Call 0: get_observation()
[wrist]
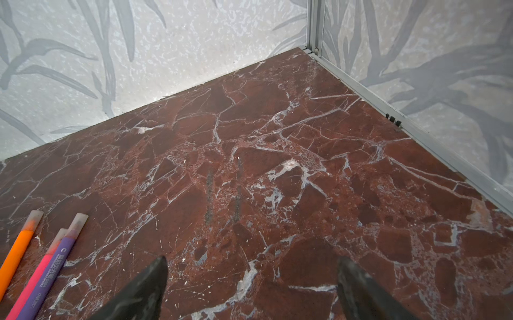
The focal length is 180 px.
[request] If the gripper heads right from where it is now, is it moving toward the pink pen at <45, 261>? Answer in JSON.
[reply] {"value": false}
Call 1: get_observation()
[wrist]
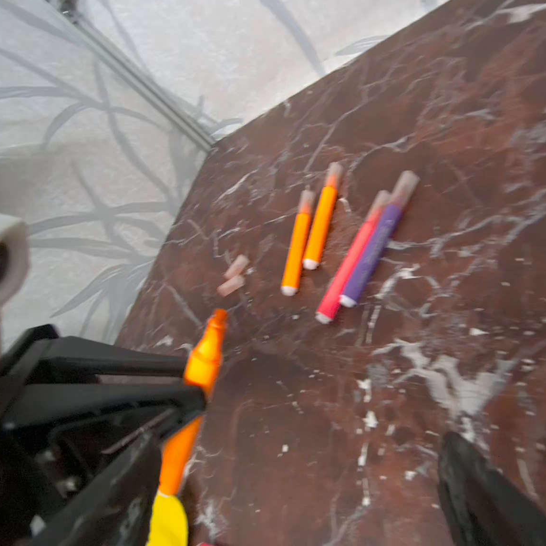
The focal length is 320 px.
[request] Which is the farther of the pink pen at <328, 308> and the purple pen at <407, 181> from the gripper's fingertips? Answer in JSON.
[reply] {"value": "purple pen"}
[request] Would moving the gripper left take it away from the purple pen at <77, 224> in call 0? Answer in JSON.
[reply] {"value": false}
